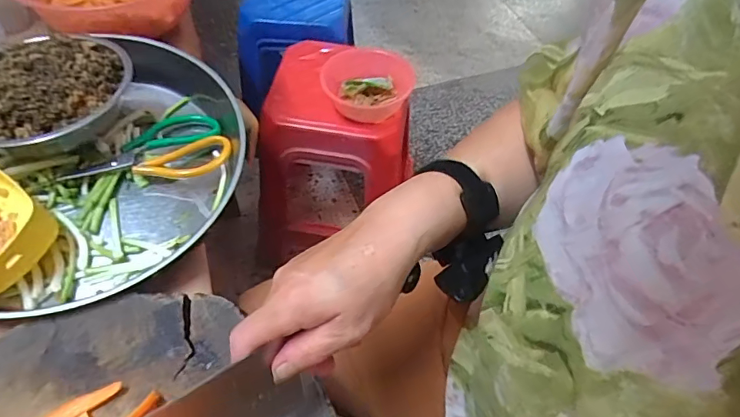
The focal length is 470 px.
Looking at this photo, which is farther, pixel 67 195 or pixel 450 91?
pixel 450 91

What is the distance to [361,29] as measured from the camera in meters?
2.230

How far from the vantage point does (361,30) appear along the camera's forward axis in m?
2.235

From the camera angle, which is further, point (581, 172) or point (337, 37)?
point (337, 37)

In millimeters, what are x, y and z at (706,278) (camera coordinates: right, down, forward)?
(143, 30, 200)

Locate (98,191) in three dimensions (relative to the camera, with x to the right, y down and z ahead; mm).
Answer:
(-298, -18, 517)

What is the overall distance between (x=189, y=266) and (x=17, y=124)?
22.3 centimetres

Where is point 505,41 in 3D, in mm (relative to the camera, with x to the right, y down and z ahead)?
(590, -728, 2062)

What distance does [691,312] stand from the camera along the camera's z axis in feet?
0.689

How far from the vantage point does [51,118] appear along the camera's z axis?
485mm

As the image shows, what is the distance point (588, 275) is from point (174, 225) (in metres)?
0.430

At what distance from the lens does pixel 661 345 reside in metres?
0.222

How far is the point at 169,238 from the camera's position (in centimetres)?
50.9

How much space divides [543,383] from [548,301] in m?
0.057

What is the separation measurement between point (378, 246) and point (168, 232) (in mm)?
309

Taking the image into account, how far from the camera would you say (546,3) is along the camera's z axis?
233.4 cm

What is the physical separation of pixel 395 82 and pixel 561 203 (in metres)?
0.753

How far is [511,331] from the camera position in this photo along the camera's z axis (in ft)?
0.950

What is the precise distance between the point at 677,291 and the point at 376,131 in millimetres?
760

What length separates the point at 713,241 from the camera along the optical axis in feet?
0.637

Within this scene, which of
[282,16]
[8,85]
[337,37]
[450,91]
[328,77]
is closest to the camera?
[8,85]

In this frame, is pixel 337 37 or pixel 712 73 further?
pixel 337 37

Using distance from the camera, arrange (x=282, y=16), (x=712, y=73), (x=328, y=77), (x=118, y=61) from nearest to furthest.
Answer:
1. (x=712, y=73)
2. (x=118, y=61)
3. (x=328, y=77)
4. (x=282, y=16)
